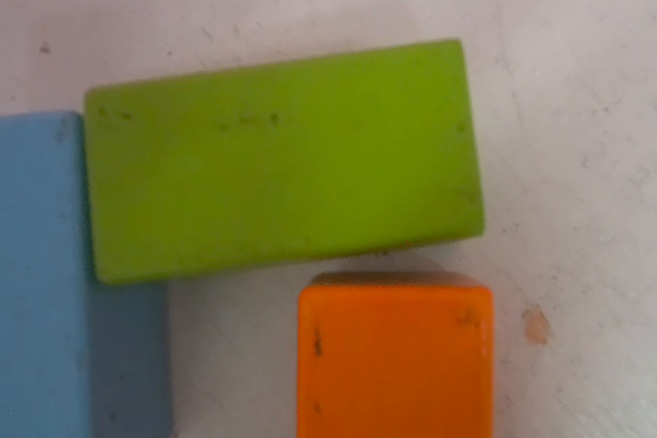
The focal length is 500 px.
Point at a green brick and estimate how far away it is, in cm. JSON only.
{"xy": [307, 159], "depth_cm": 7.7}
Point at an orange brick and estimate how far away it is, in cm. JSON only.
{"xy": [396, 336], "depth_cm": 7.3}
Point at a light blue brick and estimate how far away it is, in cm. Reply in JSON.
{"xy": [39, 395], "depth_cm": 7.5}
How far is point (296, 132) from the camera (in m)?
0.077
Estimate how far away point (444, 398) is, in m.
0.073
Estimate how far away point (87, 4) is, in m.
0.107
